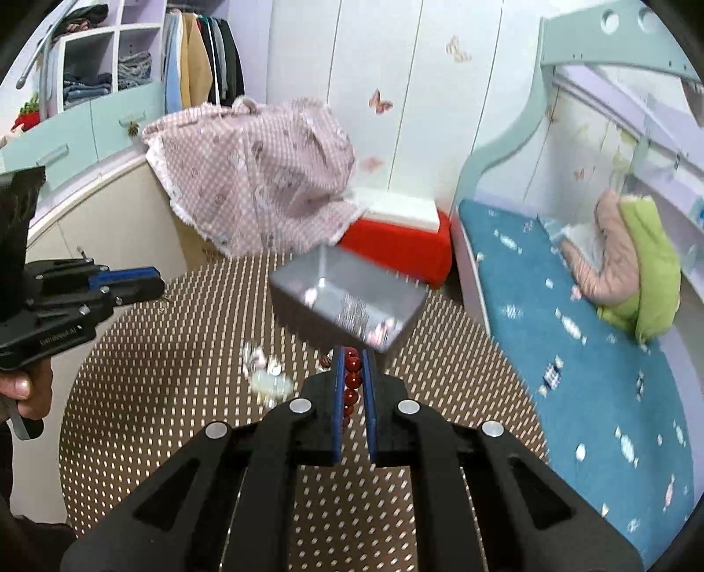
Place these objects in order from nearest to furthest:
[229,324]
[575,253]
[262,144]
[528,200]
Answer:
[229,324]
[262,144]
[575,253]
[528,200]

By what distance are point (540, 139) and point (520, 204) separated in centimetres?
41.9

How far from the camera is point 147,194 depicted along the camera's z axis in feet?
2.495

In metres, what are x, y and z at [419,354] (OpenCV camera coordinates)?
(0.078, 0.077, 0.299)

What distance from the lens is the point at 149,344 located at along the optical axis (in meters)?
0.263

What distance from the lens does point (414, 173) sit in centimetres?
137.3

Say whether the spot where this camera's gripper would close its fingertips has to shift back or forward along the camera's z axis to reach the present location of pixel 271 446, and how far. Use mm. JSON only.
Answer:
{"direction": "back", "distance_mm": 74}

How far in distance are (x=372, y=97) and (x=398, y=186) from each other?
0.525 meters

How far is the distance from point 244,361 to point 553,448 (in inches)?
27.32

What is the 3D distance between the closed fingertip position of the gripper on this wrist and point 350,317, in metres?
0.199

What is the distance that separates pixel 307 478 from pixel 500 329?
711 mm

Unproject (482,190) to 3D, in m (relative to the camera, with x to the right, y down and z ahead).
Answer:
(0.730, -0.540, 1.325)

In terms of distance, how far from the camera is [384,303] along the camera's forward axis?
324 mm

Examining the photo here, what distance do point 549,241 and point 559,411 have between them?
1029mm

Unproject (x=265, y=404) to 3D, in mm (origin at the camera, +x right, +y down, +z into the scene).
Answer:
(-83, 113, 236)

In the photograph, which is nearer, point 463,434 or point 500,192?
point 463,434

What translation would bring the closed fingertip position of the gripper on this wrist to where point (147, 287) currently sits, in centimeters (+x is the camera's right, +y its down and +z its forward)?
(-14.7, -3.6, 2.5)

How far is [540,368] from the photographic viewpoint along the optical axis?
2.005 feet

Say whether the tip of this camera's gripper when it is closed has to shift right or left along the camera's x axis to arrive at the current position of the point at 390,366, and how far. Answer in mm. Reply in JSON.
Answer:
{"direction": "right", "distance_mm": 41}

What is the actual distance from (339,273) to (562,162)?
1.570m

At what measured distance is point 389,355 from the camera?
9.54 inches

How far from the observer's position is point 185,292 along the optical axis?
33.5 cm

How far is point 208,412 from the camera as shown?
22.0 centimetres

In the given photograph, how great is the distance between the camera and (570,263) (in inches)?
38.99

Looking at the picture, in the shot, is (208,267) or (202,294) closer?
(202,294)

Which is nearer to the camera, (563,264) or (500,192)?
(563,264)

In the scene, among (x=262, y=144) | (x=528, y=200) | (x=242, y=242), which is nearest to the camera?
(x=262, y=144)
